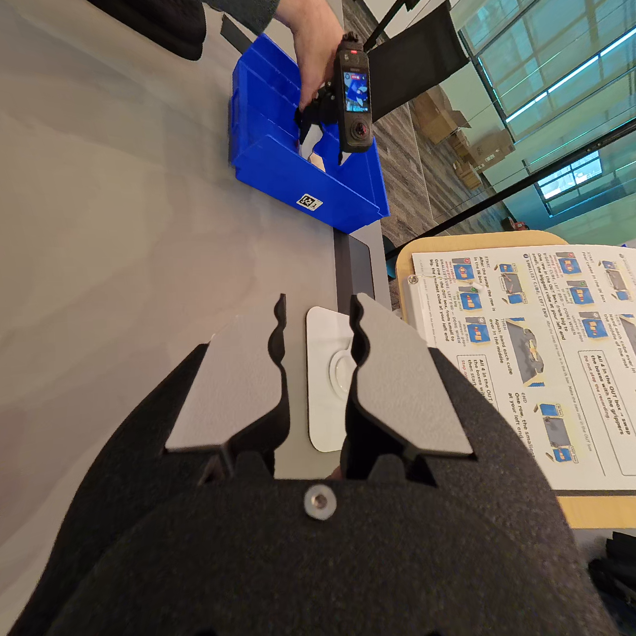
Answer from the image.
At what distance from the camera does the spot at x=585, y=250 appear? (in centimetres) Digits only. 35.4
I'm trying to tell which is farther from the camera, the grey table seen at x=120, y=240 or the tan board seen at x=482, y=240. tan board
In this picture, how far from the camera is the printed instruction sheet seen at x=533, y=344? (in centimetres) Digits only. 31.7
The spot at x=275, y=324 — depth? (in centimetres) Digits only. 10.1
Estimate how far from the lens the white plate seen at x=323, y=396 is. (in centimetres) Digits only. 41.4
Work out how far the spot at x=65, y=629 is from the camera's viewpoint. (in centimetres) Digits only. 3.6
